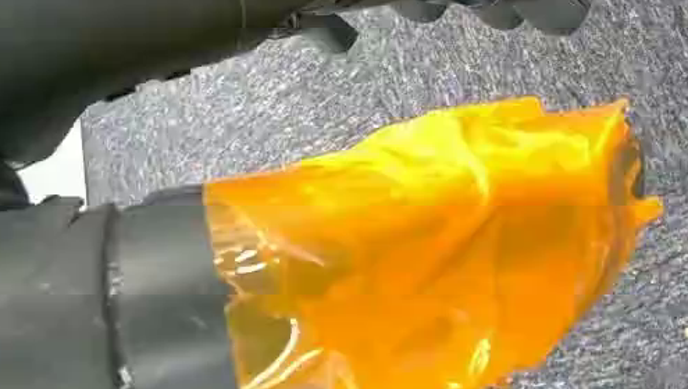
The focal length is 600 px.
the spot at pixel (320, 99) or the spot at pixel (161, 111) farther away ... the spot at pixel (161, 111)
the spot at pixel (348, 65) distance from lens ... 87.4 cm
distance camera to the spot at pixel (337, 65) ... 88.8 cm
